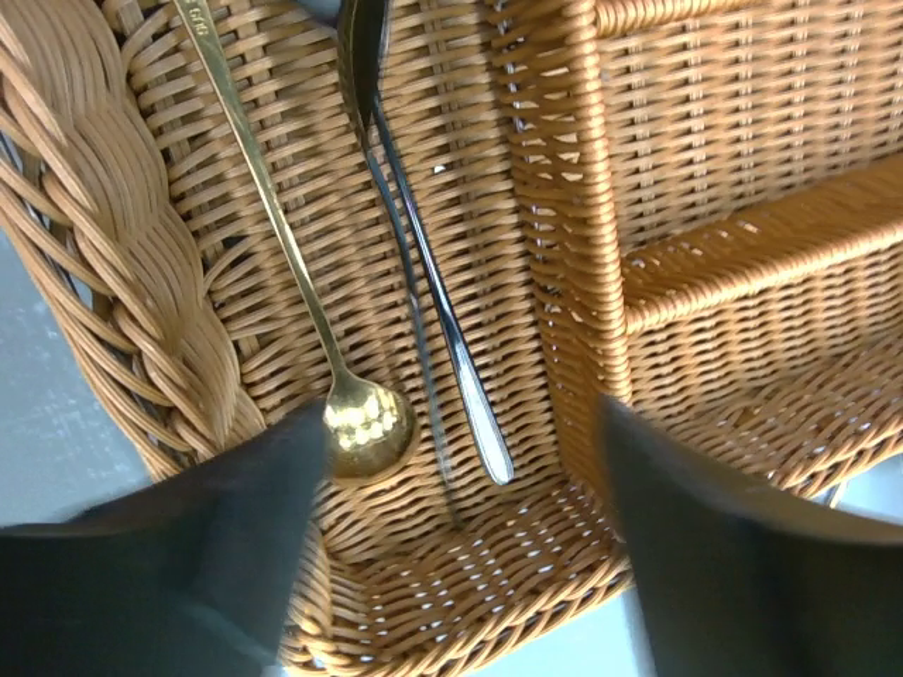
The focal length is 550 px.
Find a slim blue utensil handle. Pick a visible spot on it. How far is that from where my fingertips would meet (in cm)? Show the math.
Where the fingertips would meet: at (462, 410), depth ≈ 14.9 cm
Slim blue utensil handle: at (484, 426), depth ≈ 20.9 cm
Ahead = object depth − fingertip depth = 20.9 − 14.9 = 6.0 cm
Right of the fingertips ≈ 0.9 cm
Down from the fingertips ≈ 1.4 cm
Straight-line distance = √(ahead² + right² + down²) = √(6.0² + 0.9² + 1.4²) = 6.2 cm
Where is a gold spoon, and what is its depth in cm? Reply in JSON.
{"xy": [371, 423], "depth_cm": 19.8}
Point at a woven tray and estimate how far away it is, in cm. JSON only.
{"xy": [600, 264], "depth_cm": 15.3}
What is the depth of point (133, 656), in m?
0.065
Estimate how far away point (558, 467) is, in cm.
24.1
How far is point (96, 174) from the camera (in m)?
0.115
